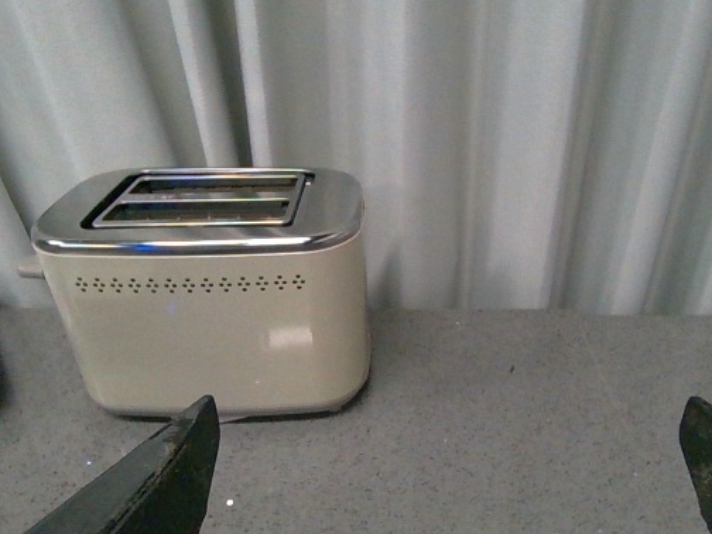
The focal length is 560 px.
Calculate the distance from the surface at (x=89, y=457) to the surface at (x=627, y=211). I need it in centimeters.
55.9 centimeters.
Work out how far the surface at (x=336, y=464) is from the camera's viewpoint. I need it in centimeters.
44.6 centimeters.
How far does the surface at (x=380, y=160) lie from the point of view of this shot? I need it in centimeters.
59.4 centimeters.
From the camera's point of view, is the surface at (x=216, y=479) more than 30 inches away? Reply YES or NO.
NO.
